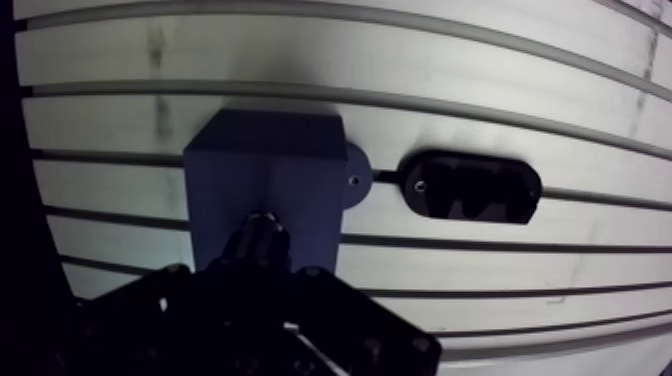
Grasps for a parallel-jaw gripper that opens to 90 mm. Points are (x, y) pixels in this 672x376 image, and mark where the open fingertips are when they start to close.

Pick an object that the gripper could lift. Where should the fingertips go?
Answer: [[480, 225], [499, 144]]

